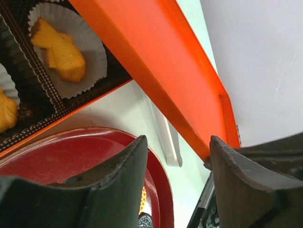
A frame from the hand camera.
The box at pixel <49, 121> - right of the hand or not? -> No.
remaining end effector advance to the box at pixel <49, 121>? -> Something like 1.5 cm.
